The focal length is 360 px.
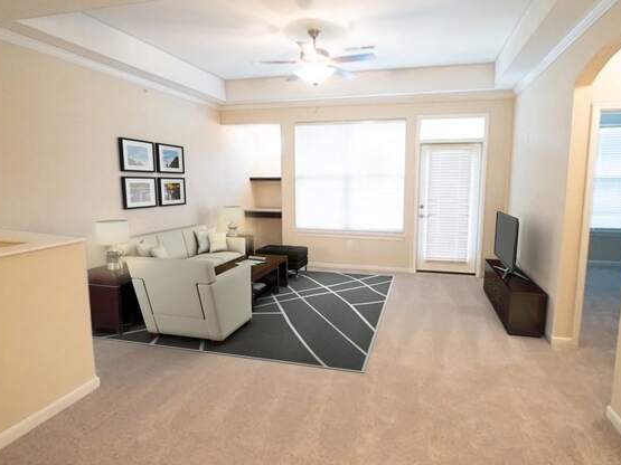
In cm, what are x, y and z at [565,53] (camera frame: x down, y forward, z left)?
(-157, 302, -224)

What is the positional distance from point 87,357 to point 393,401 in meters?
2.15

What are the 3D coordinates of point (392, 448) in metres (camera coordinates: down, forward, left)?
(1.20, 1.97, -0.46)

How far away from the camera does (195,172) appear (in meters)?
5.67

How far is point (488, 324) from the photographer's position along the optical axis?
3610 millimetres

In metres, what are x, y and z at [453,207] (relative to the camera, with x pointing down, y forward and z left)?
(-0.39, 5.49, -2.24)

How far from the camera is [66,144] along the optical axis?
12.4 feet

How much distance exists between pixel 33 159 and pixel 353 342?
11.2 feet

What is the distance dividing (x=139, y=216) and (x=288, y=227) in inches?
94.7

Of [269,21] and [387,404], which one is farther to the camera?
[269,21]

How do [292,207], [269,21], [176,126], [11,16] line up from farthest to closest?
[292,207]
[176,126]
[269,21]
[11,16]

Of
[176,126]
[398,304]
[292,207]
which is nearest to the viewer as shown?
[398,304]

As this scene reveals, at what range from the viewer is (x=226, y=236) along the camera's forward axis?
5578 millimetres

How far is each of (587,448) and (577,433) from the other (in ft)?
0.42

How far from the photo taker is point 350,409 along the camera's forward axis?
7.59ft

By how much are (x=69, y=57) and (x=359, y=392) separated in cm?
419

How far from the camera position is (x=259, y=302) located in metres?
4.38

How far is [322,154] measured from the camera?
5982 millimetres

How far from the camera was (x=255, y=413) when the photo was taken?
232 cm

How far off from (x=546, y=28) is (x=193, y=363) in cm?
395

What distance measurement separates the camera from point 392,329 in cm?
355

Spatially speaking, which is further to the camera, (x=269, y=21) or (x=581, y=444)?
(x=269, y=21)
